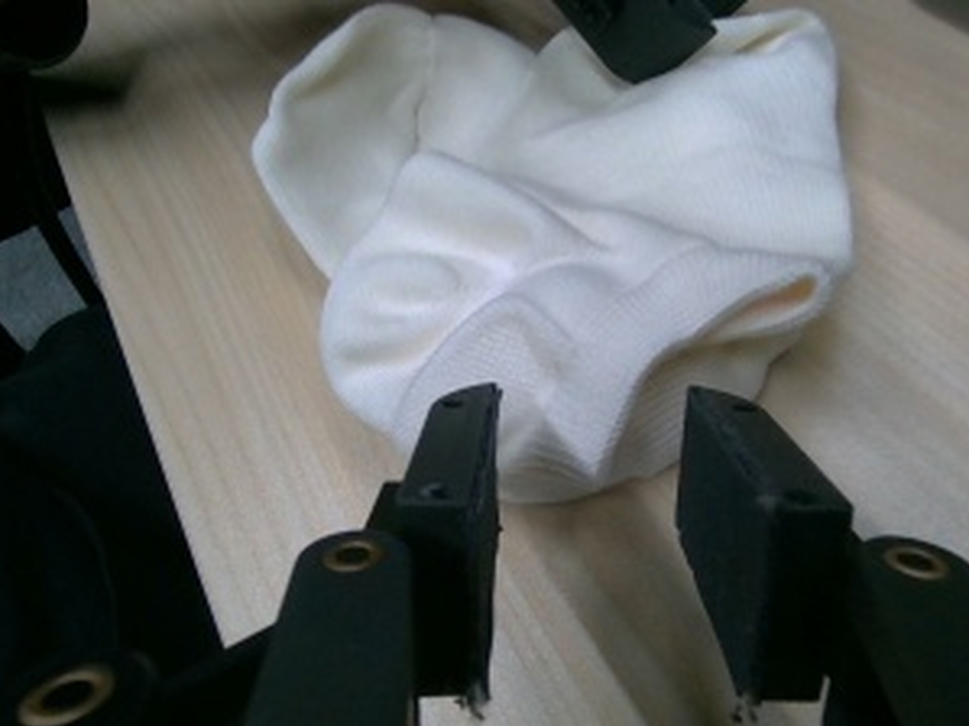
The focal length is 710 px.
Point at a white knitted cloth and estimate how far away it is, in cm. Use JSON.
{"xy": [572, 228], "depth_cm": 13.2}
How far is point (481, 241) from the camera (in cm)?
13.4
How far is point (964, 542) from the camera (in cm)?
11.2
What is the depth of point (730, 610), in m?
0.078
